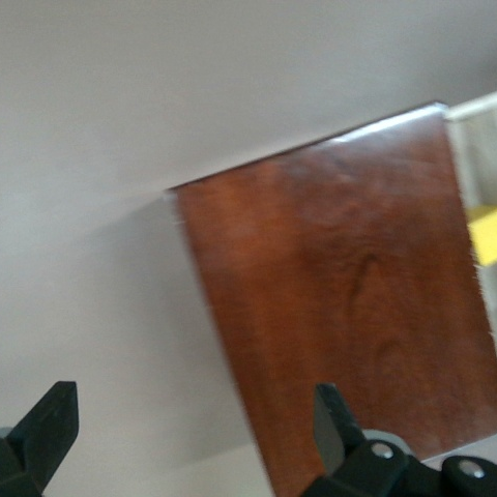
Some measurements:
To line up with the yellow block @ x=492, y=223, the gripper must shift right.
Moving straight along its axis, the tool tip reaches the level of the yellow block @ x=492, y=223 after 27.3 centimeters.
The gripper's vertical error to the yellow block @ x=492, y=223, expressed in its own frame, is 7.1 centimeters up.
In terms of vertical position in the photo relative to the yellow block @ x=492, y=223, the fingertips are further down.
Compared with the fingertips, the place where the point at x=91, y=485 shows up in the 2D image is lower.
